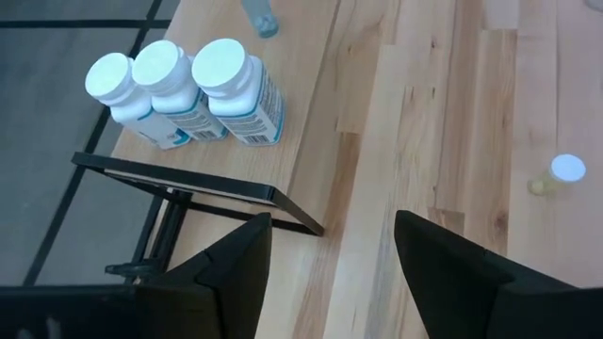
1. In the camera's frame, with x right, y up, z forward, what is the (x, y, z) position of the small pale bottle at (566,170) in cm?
(24.2, 0.2, 27.8)
